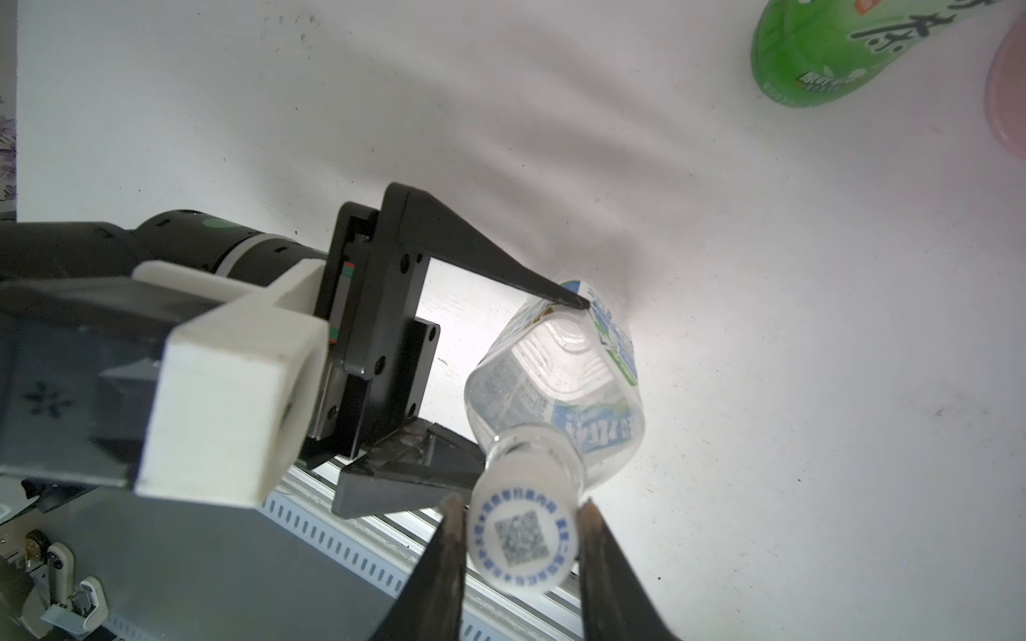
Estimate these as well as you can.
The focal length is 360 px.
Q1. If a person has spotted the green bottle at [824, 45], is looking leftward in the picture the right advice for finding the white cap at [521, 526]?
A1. yes

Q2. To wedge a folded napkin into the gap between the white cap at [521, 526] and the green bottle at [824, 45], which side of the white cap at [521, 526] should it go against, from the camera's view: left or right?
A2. right

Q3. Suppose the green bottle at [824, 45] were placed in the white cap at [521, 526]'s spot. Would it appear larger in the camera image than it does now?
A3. yes

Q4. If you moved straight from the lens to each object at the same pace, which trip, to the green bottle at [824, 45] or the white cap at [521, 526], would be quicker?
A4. the white cap

